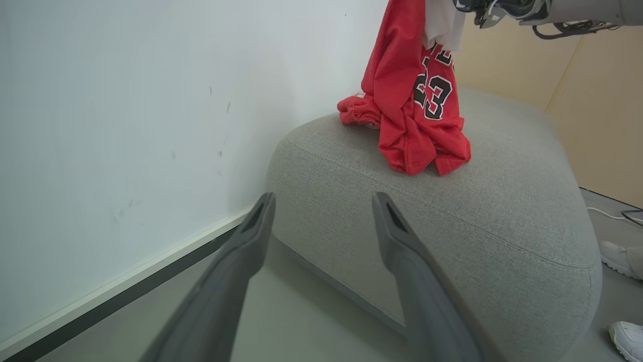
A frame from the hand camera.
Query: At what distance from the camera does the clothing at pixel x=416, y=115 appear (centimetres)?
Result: about 37.5cm
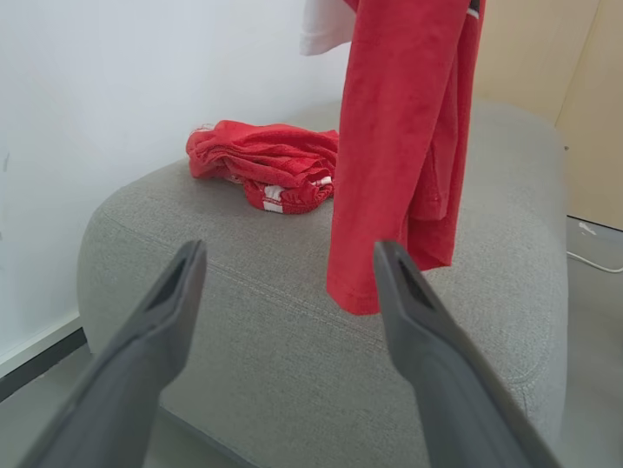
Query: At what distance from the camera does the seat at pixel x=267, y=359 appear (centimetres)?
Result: about 41.3cm
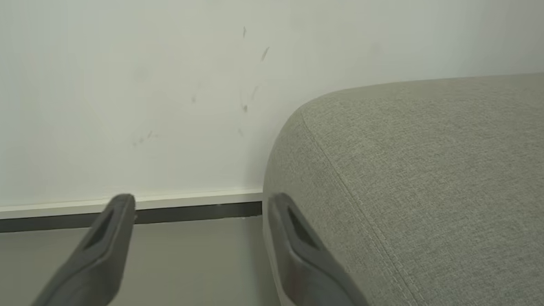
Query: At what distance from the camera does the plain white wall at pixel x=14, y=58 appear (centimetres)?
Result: about 48.8cm
